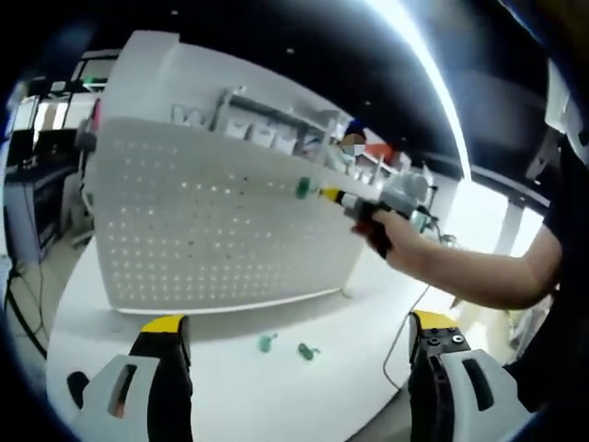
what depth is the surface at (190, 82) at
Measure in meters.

1.83 m.

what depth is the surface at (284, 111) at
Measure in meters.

2.24 m.

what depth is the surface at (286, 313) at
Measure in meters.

0.48 m.

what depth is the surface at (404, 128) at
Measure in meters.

3.24 m.

